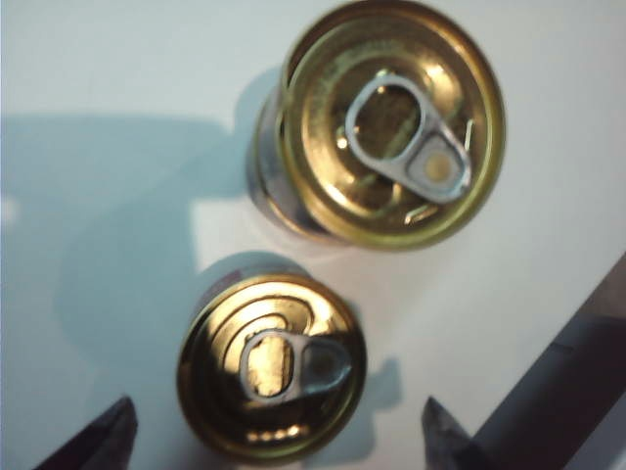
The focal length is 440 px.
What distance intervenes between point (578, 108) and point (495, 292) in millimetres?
88

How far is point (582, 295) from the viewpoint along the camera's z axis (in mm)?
195

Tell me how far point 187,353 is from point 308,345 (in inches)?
1.30

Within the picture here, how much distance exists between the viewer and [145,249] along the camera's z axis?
5.89 inches

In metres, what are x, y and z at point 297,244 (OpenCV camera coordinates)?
(-0.009, 0.003, 0.163)

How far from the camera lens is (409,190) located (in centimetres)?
9.9

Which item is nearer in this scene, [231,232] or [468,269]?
[231,232]

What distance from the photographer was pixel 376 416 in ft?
0.565

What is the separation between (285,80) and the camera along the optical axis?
9.2cm

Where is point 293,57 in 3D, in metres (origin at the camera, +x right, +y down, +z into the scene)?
(-0.006, -0.037, 0.092)

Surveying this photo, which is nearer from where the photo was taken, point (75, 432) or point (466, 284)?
point (75, 432)

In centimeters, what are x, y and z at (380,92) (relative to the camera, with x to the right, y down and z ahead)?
(1.3, -3.1, 9.5)

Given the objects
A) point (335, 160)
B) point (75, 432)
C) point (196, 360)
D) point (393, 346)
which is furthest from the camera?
point (393, 346)

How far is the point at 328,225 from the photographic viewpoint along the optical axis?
3.66 inches

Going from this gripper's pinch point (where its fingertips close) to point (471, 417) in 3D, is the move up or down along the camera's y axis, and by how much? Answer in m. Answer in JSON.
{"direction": "down", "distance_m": 0.036}

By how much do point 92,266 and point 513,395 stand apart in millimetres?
173

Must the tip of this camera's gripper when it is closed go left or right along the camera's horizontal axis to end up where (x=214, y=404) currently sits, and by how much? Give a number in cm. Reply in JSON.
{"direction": "left", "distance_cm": 2.0}

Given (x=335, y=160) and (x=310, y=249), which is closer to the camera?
(x=335, y=160)

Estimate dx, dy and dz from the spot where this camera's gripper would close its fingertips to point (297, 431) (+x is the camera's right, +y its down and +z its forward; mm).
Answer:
(3, 17, 31)

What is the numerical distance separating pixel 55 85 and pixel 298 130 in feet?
0.319

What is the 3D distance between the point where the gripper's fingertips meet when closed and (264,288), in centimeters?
3.9

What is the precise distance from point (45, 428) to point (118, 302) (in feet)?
0.151

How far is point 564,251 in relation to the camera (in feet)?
0.631

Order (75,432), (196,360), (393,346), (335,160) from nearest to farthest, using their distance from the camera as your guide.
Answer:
1. (335,160)
2. (196,360)
3. (75,432)
4. (393,346)

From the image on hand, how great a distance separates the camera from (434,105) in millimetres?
100

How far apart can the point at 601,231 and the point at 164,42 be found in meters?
0.193

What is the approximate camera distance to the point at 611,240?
0.199 metres
